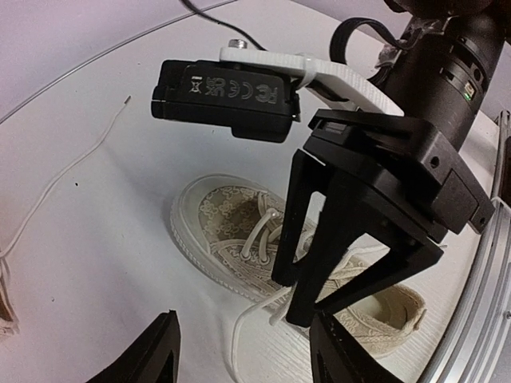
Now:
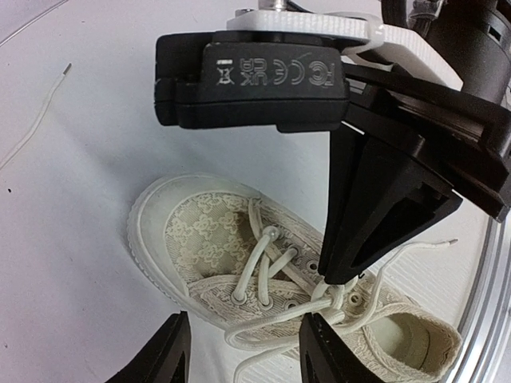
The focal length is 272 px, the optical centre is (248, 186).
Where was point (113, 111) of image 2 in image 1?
[164, 134]
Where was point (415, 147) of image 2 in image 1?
moved
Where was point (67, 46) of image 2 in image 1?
[126, 82]
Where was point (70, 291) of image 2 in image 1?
[118, 259]
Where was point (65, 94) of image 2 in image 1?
[125, 119]
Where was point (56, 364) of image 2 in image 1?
[93, 315]
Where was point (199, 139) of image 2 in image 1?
[228, 157]
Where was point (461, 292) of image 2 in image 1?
[450, 292]
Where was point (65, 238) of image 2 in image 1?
[120, 220]
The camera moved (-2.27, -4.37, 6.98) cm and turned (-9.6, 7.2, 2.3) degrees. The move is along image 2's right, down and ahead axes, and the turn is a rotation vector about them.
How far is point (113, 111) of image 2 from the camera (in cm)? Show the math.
Same point in image 1: (164, 134)
Lens distortion: too large to triangulate
Depth: about 23.7 cm
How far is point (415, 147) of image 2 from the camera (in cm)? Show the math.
Same point in image 1: it moved, so can't triangulate
Depth: about 7.9 cm
